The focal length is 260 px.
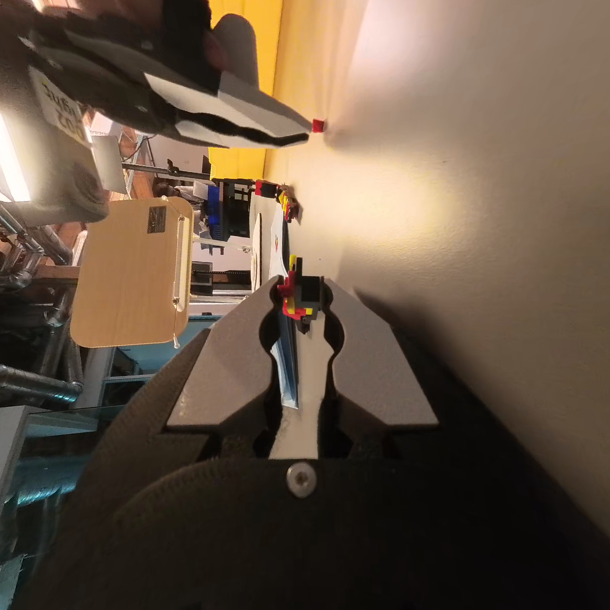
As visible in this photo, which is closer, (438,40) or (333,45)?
(438,40)

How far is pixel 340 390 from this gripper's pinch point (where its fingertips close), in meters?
0.090

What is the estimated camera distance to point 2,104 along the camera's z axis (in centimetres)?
14.3

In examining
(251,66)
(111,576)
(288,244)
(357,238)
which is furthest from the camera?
(288,244)

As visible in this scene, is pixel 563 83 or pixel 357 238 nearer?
pixel 563 83

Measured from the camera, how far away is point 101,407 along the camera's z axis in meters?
2.944

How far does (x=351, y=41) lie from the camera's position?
148 millimetres

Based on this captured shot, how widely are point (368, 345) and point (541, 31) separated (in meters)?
0.087

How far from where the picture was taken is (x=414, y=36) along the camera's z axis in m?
0.098

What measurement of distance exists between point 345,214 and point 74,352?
4171 millimetres

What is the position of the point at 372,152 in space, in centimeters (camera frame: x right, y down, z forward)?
(3.3, -7.5, 12.6)

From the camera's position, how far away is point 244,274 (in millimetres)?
2803

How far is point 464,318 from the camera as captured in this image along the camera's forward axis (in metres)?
0.076

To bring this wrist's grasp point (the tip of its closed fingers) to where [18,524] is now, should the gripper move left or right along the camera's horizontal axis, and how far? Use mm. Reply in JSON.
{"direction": "left", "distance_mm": 3111}

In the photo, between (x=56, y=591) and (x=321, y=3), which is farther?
(x=321, y=3)

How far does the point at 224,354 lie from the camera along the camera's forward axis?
0.084 metres

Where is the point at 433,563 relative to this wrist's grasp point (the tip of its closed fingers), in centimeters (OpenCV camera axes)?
(2.0, 5.6, -11.2)

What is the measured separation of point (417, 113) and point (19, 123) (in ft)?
0.699

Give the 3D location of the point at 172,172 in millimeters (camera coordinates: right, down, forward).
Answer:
(-483, -483, 933)

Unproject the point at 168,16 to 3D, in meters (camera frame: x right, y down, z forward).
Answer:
(-0.076, -0.161, 0.142)

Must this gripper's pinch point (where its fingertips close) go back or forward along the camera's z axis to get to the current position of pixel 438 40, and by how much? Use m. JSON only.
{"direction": "back", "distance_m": 0.066}

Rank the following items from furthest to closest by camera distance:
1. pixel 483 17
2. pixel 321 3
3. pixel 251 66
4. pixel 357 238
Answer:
pixel 321 3 > pixel 251 66 > pixel 357 238 > pixel 483 17

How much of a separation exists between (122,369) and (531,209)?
18.104 ft

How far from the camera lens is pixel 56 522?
10.313ft

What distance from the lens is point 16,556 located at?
242.9cm

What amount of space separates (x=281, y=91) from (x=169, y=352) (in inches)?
207.42
